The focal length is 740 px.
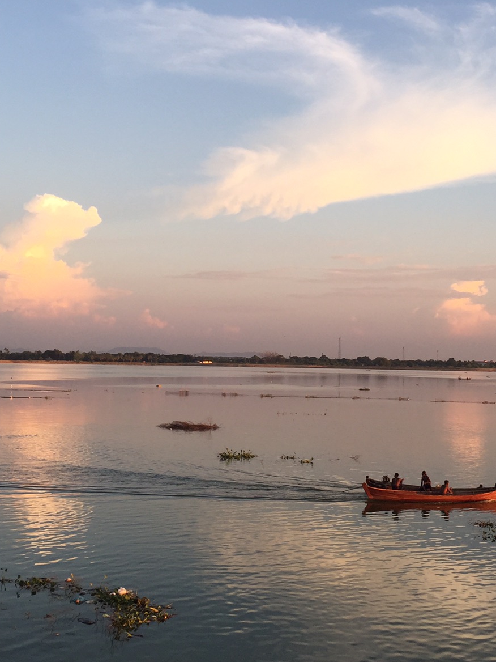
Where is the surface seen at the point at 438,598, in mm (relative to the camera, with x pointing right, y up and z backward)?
(8660, -12103, -33720)

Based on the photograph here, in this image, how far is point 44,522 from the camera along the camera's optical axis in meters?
47.0

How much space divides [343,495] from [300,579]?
2280 cm

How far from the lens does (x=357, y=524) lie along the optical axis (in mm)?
48879

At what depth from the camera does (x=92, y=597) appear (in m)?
32.8

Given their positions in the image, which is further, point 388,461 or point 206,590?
point 388,461

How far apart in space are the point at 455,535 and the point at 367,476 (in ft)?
59.2

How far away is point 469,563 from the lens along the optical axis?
40.1m

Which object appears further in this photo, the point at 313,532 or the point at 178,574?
the point at 313,532

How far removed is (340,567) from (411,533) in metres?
10.7

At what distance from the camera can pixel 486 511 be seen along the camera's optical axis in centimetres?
5432

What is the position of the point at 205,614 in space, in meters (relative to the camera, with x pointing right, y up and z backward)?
(-1.70, -11.57, -31.07)

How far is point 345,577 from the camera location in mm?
36513

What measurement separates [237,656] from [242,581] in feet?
28.1

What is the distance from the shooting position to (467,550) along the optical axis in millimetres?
43134

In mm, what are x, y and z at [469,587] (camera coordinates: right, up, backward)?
(10677, -12323, -35651)

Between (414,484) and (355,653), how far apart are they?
120 feet

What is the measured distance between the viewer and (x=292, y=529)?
46579 mm

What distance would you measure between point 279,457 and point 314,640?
4748cm

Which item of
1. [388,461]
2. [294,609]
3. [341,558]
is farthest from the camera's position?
[388,461]

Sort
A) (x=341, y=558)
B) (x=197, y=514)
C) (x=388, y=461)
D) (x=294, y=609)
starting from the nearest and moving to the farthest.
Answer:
1. (x=294, y=609)
2. (x=341, y=558)
3. (x=197, y=514)
4. (x=388, y=461)

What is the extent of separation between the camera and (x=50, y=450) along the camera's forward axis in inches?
3088

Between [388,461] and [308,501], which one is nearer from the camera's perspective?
[308,501]
